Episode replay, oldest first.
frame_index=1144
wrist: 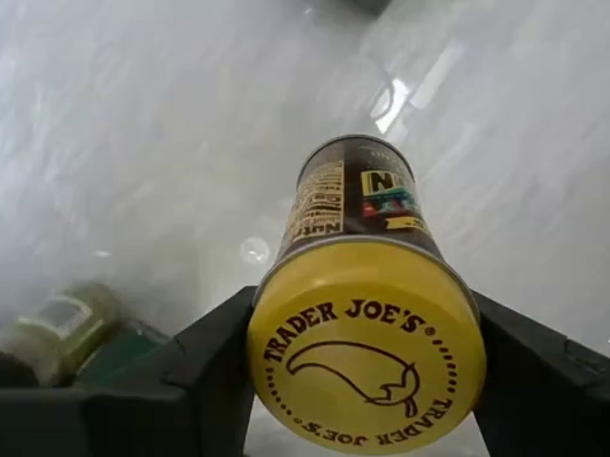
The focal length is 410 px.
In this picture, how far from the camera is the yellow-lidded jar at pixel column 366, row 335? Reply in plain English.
It's roughly 2.8 inches from the lens.
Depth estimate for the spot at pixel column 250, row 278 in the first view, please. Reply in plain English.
The spot at pixel column 250, row 278 in the first view sits about 10.6 inches away.
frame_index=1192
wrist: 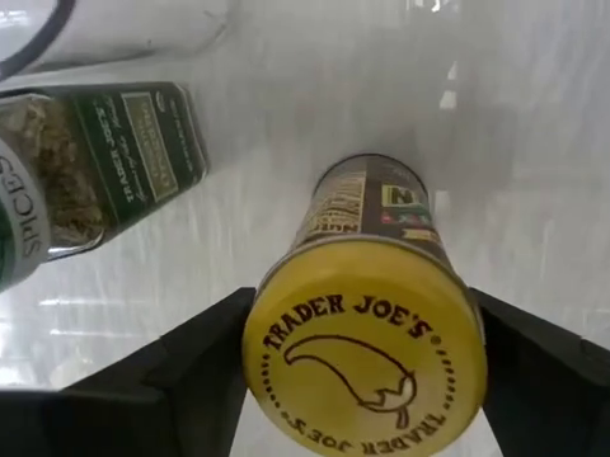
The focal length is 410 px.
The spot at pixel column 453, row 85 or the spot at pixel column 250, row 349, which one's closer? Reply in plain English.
The spot at pixel column 250, row 349 sits closer.
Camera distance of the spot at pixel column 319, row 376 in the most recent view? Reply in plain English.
I'd estimate 3.1 inches.
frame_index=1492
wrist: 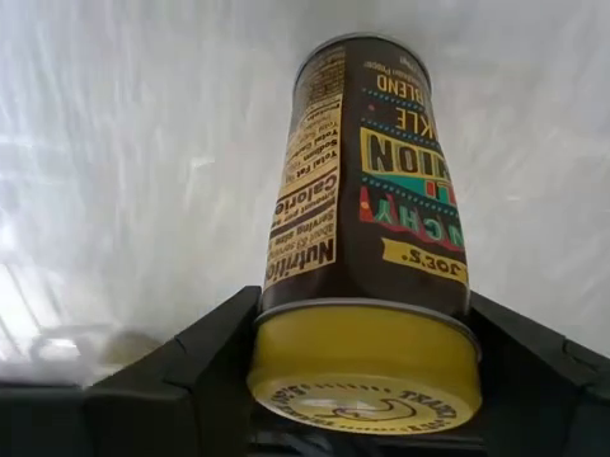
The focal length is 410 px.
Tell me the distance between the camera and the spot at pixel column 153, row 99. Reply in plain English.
The camera is 6.8 inches from the spot at pixel column 153, row 99.
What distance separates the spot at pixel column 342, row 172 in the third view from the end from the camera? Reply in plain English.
Around 4.6 inches.
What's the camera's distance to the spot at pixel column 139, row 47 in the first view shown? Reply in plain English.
It's roughly 9.3 inches from the lens.
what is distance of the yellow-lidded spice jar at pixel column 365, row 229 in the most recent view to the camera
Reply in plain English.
Close to 3.2 inches.
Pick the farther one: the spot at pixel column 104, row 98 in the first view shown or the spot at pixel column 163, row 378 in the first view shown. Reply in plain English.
The spot at pixel column 104, row 98 in the first view shown lies farther out.
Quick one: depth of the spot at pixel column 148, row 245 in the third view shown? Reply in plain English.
8.8 inches from the camera.
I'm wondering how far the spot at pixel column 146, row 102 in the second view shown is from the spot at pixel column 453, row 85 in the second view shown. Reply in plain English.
It's about 4.4 inches.
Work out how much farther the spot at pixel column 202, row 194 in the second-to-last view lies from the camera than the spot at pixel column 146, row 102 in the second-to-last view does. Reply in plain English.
1.8 inches more distance.
